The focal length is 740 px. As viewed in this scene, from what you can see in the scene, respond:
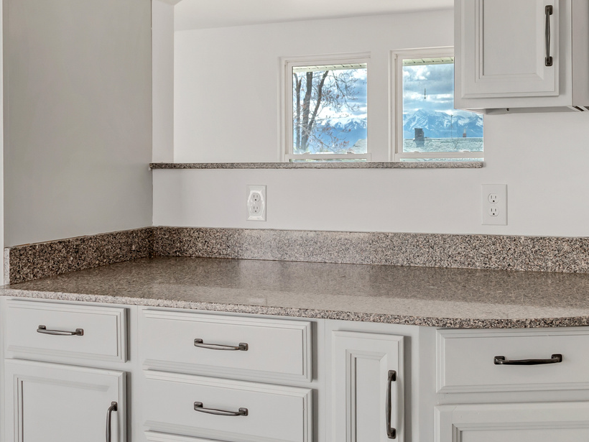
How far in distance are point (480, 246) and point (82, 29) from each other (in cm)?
148

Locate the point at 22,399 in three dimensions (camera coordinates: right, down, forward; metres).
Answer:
(-0.75, 0.49, 2.32)

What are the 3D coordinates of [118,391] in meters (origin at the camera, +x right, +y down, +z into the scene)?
(-0.45, 0.44, 2.12)

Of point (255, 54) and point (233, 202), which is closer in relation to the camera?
point (233, 202)

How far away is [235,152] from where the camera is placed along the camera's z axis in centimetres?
718

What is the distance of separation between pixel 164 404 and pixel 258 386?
0.29m

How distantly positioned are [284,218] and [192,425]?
83 cm

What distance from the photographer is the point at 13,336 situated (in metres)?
2.32

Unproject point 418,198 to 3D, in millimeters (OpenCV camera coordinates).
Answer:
(402, -73, 2358)

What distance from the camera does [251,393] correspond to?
192 cm

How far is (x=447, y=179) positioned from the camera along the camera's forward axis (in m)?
2.30

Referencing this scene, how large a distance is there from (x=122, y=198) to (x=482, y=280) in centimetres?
134

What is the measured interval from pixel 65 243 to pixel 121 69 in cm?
64

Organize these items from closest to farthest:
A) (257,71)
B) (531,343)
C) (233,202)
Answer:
(531,343), (233,202), (257,71)

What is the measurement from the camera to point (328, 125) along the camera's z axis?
6.83 m

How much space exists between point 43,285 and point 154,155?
76 cm

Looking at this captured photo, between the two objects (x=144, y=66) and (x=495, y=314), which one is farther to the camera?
(x=144, y=66)

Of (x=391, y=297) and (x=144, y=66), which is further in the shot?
(x=144, y=66)

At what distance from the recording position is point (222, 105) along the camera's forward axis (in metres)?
7.26

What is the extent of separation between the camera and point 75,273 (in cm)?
252

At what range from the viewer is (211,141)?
737 cm

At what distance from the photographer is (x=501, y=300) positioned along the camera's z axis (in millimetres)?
1797

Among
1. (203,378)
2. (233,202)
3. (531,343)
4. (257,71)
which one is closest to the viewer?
(531,343)
